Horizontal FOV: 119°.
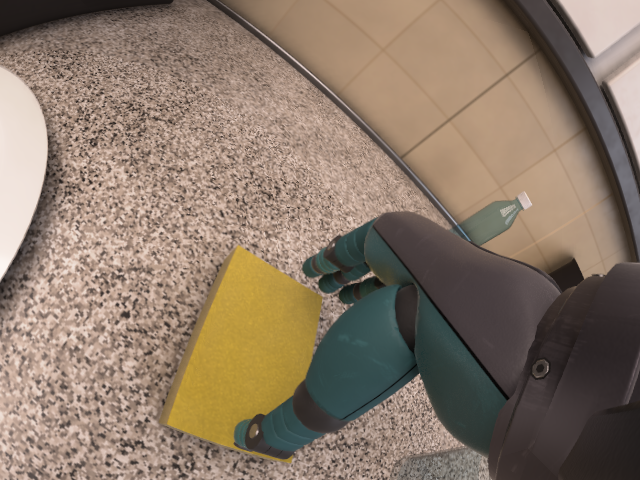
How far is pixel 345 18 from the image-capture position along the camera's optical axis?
0.445m

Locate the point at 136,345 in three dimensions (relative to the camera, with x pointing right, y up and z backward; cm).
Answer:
(-11.1, -6.4, -15.6)

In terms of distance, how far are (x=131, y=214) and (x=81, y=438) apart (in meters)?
0.153

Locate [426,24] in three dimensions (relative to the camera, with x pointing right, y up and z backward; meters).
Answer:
(0.182, 0.368, -0.414)

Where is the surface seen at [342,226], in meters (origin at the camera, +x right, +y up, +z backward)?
(0.026, 0.016, -0.355)

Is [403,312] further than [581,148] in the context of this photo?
No

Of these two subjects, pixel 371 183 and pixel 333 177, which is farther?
pixel 371 183

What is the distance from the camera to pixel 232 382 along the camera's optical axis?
6.33 inches

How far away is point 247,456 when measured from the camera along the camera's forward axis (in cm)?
16.1

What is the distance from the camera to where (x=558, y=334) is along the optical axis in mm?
41

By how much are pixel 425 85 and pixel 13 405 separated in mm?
644

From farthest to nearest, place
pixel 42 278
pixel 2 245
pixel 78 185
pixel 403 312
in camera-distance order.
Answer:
pixel 78 185 → pixel 42 278 → pixel 2 245 → pixel 403 312

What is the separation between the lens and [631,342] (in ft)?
0.085

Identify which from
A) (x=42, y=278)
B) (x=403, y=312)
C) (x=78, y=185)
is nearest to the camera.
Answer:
(x=403, y=312)

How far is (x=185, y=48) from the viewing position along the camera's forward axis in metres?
0.332

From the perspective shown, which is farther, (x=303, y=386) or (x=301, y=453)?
(x=301, y=453)

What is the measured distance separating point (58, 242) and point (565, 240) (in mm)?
858

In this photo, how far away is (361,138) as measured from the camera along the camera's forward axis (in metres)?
0.535

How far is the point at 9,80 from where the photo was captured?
0.133 metres

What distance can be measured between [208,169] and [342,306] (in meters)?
0.179

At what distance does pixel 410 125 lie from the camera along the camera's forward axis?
0.540m

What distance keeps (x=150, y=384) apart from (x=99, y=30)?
0.387 meters

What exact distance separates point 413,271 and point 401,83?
0.517m
